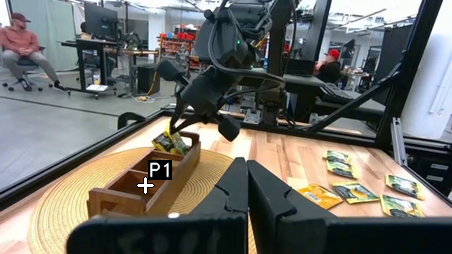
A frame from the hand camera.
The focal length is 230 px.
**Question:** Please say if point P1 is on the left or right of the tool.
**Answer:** left

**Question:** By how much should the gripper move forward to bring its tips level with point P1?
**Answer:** 0.210 m

